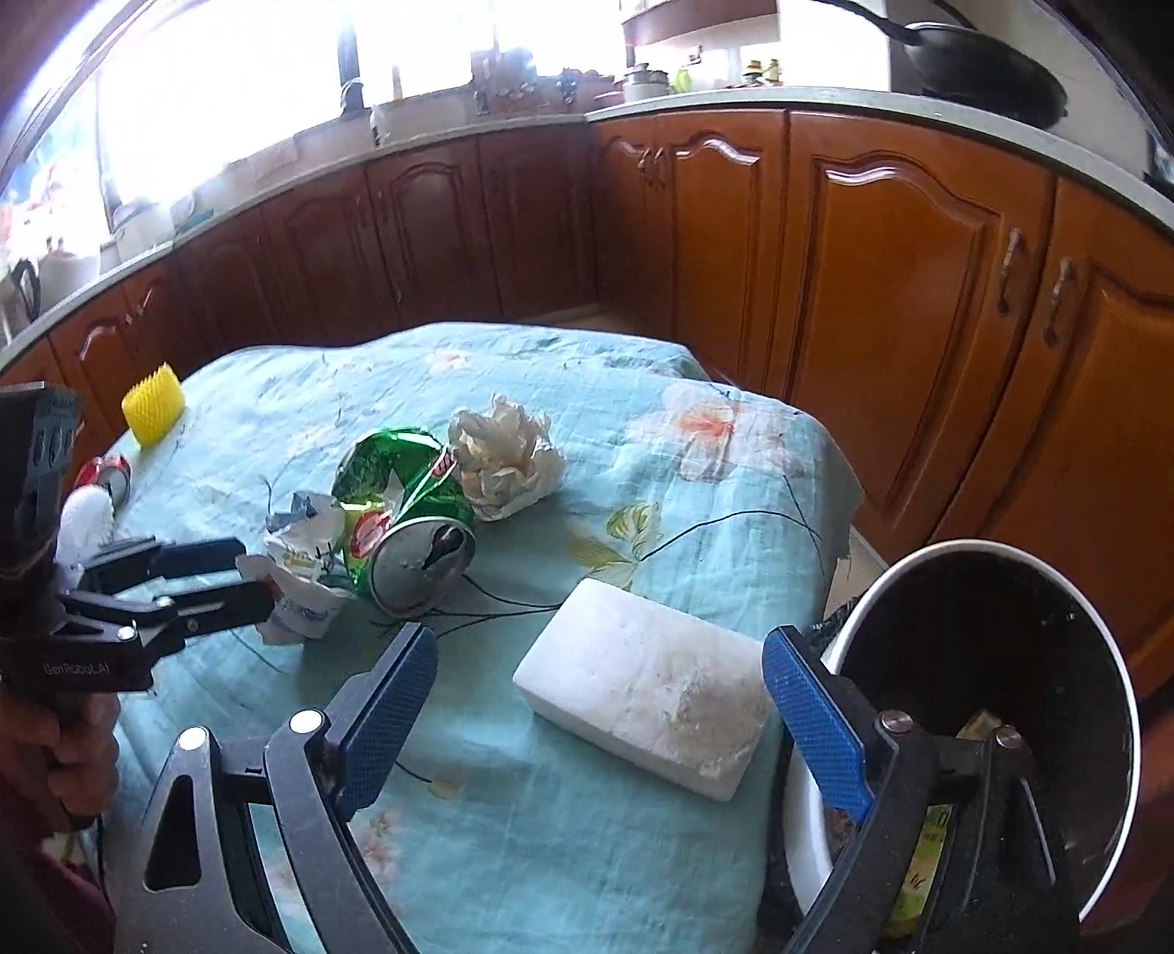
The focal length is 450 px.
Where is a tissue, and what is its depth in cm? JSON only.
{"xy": [507, 459], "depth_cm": 19.5}
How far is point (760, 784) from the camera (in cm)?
11.4
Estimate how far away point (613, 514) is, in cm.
20.7
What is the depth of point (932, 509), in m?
0.51
